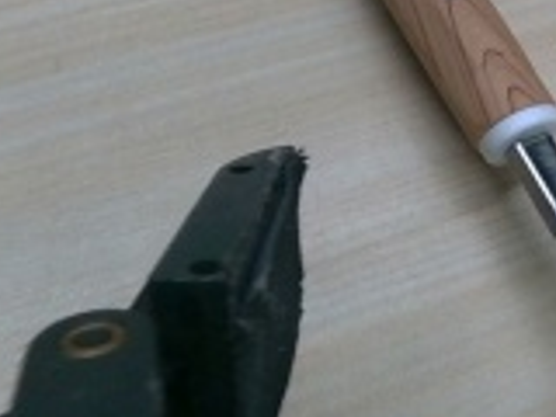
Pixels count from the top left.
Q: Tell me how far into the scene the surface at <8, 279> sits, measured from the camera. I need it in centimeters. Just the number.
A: 16.7
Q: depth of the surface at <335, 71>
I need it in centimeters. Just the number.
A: 18.7
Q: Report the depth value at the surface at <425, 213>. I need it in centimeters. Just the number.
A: 17.4
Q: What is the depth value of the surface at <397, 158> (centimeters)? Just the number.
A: 17.9
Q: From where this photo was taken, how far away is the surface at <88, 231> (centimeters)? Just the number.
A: 17.1
